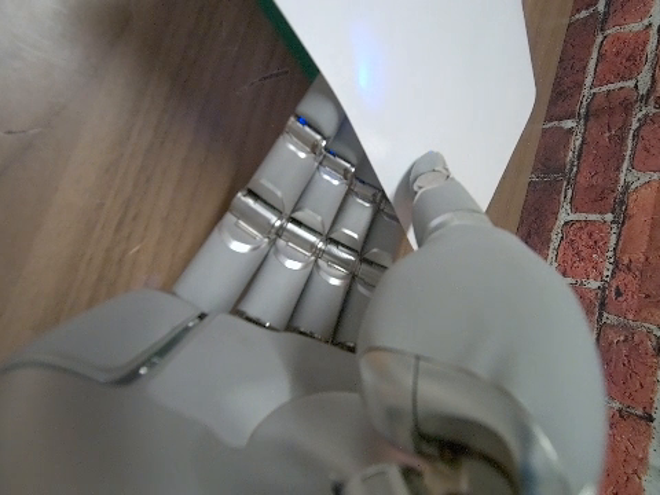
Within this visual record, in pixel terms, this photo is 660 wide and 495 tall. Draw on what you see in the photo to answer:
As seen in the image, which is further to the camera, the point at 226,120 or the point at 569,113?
the point at 569,113

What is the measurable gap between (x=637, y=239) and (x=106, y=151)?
0.562 metres

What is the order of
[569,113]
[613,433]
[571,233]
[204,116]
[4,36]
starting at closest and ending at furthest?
[4,36] → [204,116] → [613,433] → [571,233] → [569,113]

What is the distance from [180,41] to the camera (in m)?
0.149

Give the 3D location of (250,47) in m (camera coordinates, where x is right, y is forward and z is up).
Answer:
(-0.042, 0.171, 0.099)

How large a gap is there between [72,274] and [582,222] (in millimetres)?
567

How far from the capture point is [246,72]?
171 mm

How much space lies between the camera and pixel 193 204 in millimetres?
161

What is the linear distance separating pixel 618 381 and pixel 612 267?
137 mm

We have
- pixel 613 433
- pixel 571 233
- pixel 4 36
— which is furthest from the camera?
pixel 571 233

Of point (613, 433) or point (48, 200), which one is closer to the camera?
point (48, 200)

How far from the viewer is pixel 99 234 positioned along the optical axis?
0.138 metres

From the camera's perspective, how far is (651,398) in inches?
13.25

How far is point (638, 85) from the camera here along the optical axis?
42.7cm

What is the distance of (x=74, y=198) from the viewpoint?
0.131 metres

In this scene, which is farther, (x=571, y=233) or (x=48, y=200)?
(x=571, y=233)

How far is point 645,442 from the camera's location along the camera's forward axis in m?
0.328

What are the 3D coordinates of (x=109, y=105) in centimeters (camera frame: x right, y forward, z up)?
(-9.2, 13.5, 5.5)

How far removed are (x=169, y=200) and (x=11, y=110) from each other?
56 mm

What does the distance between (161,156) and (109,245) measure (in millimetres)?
44

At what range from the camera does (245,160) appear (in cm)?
17.6

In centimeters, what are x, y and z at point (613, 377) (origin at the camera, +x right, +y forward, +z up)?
(36.0, 36.2, -15.2)
